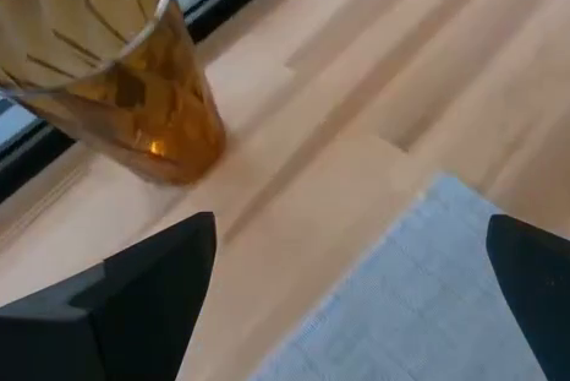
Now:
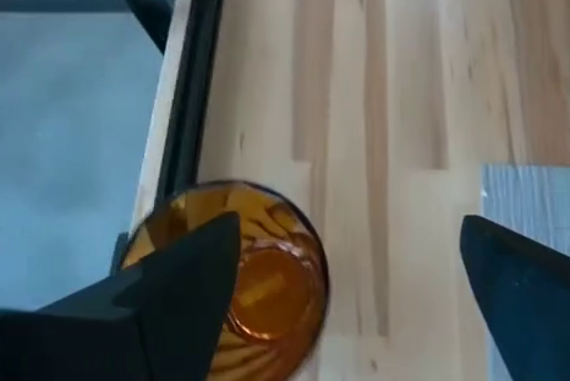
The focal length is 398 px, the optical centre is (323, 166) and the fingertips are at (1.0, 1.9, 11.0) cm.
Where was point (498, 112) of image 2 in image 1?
[509, 138]
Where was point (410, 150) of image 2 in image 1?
[387, 117]
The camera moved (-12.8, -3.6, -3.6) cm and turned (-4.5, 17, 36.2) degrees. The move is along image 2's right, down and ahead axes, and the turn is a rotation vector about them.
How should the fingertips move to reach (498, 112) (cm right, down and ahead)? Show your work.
Match in image 1: (509, 138)
Lens distortion: small
Corrected for the turn = (509, 138) rotated by (4.5, -17, -36.2) degrees = (331, 47)
Parallax in x = 331 - 498 = -167 px
Pixels from centre = 331 - 323 = 8 px
Depth = (focal length * move right - pixels from centre * move ahead) / parallax = (398 * (-12.8) - 8 * (-3.6)) / (-167) = (-5094.4 - (-28.8)) / (-167) = -5065.6 / (-167) = 30.3 cm
Right of the camera = (x - centre x) * depth / focal length = (498 - 323) * 30.3 / 398 = 13.3 cm
Down from the camera = (y - centre y) * depth / focal length = (112 - 166) * 30.3 / 398 = -4.1 cm
Offset = (right, down, depth) - fingertips = (13.3, -4.1, 30.3) - (1.0, 1.9, 11.0) = (12.3, -6.0, 19.3) cm
Between the fingers? no
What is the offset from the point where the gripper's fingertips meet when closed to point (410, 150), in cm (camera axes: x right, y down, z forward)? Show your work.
Match in image 1: (387, 117)
Lens distortion: small
Corrected for the turn = (387, 117) rotated by (4.5, -17, -36.2) degrees = (224, 94)
Parallax in x = 224 - 410 = -186 px
Pixels from centre = 224 - 323 = -99 px
Depth = (focal length * move right - pixels from centre * move ahead) / parallax = (398 * (-12.8) - (-99) * (-3.6)) / (-186) = (-5094.4 - 356.4) / (-186) = -5450.8 / (-186) = 29.3 cm
Right of the camera = (x - centre x) * depth / focal length = (410 - 323) * 29.3 / 398 = 6.4 cm
Down from the camera = (y - centre y) * depth / focal length = (150 - 166) * 29.3 / 398 = -1.2 cm
Offset = (right, down, depth) - fingertips = (6.4, -1.2, 29.3) - (1.0, 1.9, 11.0) = (5.4, -3.1, 18.3) cm
Between the fingers? no
